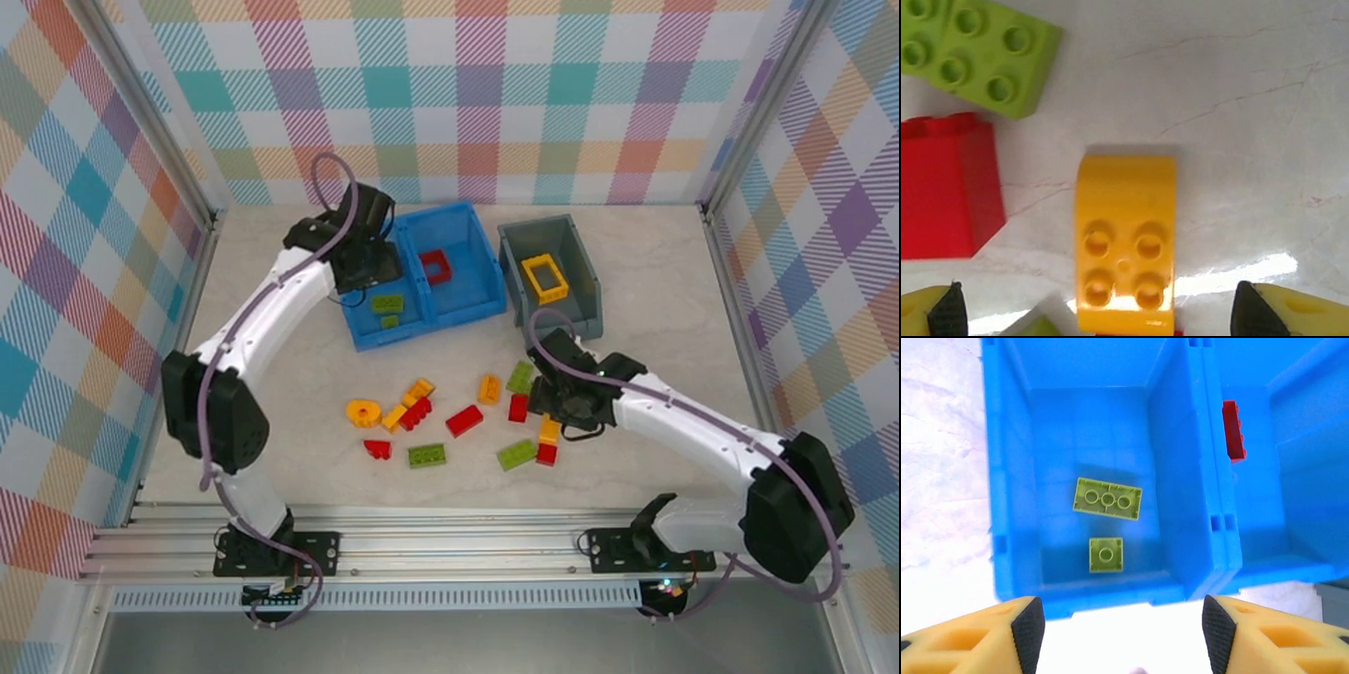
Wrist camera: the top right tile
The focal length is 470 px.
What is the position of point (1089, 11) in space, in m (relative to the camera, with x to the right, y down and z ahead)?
(-0.012, -0.052, 0.154)

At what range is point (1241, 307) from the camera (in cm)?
9.2

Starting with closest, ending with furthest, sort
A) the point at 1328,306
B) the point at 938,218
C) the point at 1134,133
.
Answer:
the point at 1328,306 → the point at 938,218 → the point at 1134,133

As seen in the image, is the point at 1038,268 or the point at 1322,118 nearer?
the point at 1322,118

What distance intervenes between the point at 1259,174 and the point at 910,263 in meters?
0.134

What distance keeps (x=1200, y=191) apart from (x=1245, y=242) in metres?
0.023

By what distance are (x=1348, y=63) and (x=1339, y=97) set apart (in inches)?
0.42

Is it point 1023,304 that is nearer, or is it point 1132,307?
point 1132,307

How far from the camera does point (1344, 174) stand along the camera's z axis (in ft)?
0.521

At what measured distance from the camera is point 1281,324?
0.246 feet

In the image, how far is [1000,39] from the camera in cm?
13.7

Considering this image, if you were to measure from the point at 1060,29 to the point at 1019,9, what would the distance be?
0.69 inches

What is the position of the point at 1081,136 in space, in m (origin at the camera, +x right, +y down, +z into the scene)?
(-0.015, -0.011, 0.164)

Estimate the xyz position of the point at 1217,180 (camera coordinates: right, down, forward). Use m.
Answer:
(0.031, 0.004, 0.163)

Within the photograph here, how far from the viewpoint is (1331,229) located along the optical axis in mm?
163

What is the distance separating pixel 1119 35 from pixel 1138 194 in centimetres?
5.3

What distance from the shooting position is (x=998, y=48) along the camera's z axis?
14.1cm

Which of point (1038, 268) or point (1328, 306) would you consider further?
point (1038, 268)

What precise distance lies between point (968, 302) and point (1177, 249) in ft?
0.272

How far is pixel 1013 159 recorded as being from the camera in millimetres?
168

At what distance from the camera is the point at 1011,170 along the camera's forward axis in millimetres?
169

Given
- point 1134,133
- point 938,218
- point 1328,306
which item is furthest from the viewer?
point 1134,133

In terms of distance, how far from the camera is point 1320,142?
0.515ft
